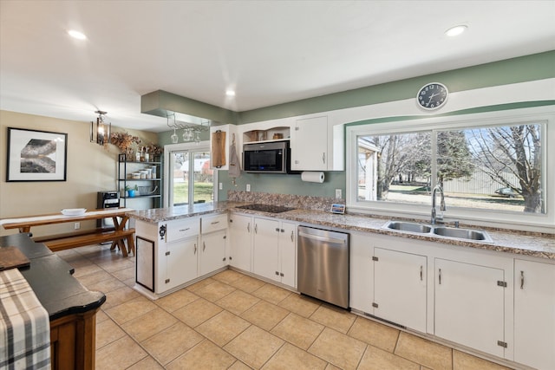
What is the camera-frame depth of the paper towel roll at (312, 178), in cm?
319.9
